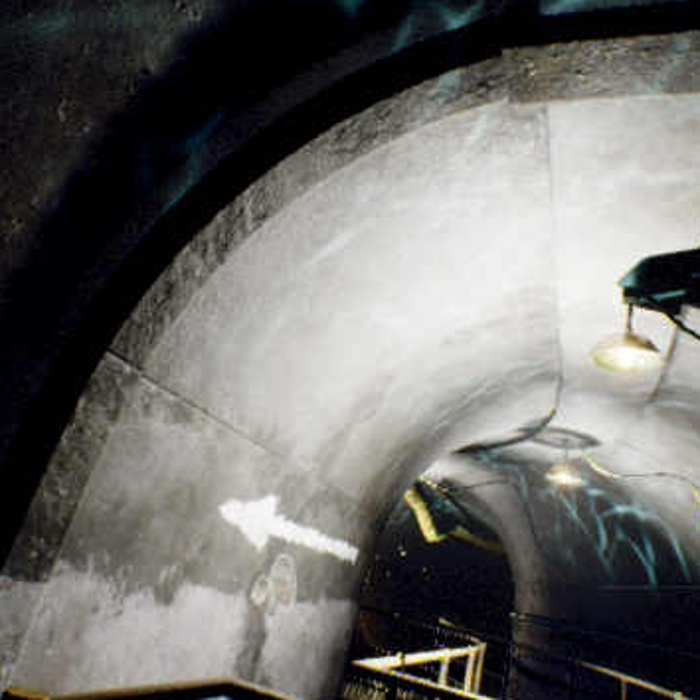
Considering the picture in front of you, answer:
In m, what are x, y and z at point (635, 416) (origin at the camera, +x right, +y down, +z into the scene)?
(2.98, 0.69, 6.63)

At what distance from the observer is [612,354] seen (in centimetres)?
432

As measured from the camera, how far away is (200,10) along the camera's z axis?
2289mm

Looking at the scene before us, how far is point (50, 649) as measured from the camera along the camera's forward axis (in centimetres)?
289

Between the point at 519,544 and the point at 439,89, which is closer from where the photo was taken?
the point at 439,89

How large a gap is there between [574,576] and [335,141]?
9332mm

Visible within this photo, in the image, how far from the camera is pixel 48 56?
2.10 meters

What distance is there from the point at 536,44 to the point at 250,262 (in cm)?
170

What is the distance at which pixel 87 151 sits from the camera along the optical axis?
7.82 ft

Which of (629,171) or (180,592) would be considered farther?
(180,592)

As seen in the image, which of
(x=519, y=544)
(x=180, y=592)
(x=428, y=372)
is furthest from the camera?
(x=519, y=544)

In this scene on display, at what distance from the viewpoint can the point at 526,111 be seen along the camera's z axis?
10.2 feet

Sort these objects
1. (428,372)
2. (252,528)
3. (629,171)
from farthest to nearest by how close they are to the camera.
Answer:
1. (428,372)
2. (252,528)
3. (629,171)

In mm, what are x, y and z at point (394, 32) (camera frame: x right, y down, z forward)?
(187, -1334, 2645)

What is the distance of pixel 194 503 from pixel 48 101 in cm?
239

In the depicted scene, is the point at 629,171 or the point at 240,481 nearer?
the point at 629,171

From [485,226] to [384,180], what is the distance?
35.0 inches

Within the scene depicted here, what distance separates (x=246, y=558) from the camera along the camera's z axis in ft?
14.6

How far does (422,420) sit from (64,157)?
4592 mm

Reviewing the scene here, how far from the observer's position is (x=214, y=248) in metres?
2.82

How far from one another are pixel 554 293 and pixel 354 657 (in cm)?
1552

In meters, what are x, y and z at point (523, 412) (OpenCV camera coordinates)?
(2.01, 0.72, 7.39)

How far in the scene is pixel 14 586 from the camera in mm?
2404
